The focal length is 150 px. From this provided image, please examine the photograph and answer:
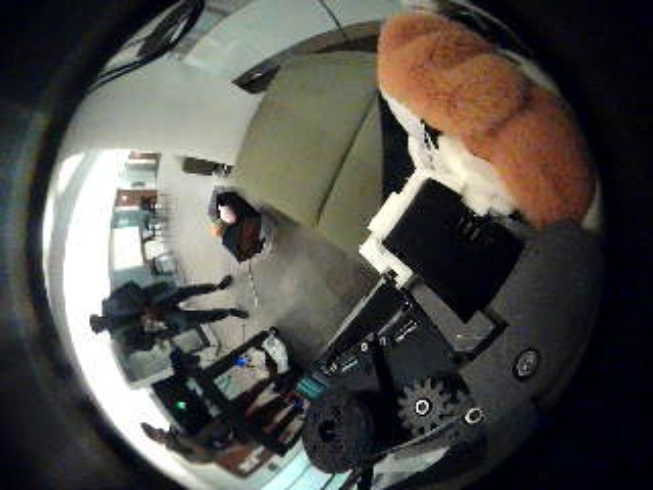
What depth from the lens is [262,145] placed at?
592mm

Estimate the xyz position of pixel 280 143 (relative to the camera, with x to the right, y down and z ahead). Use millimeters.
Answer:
(-181, -400, 545)

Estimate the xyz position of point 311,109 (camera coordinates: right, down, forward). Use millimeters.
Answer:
(-52, -503, 463)

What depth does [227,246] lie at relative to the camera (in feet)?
3.536

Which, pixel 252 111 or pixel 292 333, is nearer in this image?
pixel 252 111

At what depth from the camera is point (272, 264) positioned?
1.285 meters

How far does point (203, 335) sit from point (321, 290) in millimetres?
3656

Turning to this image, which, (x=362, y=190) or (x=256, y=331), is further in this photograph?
(x=256, y=331)

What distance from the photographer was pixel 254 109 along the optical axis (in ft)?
2.533

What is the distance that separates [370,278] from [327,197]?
63.5cm

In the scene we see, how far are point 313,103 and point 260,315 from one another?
1.795 m

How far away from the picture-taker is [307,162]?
0.505 m

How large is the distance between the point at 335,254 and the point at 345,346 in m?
0.557

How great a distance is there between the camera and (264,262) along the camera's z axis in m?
1.331

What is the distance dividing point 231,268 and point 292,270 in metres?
0.938

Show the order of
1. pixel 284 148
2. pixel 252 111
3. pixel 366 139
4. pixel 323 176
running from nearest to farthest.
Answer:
pixel 366 139 → pixel 323 176 → pixel 284 148 → pixel 252 111

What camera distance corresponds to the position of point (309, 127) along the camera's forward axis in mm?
479

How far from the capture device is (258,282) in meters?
1.409

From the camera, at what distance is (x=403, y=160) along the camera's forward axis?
360mm

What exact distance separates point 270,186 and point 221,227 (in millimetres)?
777

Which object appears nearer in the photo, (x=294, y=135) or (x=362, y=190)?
(x=362, y=190)

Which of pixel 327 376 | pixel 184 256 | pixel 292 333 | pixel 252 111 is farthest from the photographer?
pixel 184 256

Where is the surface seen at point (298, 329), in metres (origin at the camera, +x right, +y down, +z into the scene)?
(-0.235, 0.790, 1.253)
